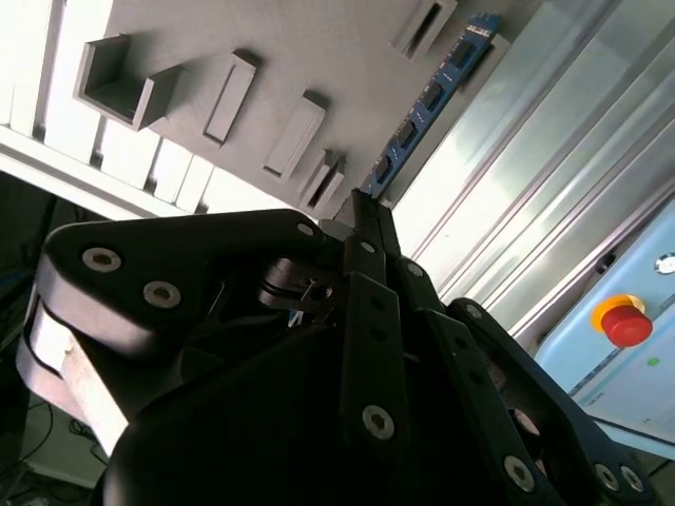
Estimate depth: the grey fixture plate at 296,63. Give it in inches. About 9.8 inches
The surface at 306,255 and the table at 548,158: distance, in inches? About 9.3 inches
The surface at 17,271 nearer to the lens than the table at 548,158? No
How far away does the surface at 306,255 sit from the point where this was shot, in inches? About 4.3 inches
